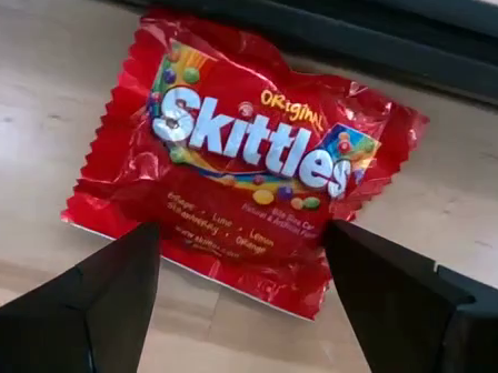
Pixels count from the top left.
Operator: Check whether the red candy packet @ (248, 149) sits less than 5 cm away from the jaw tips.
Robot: yes
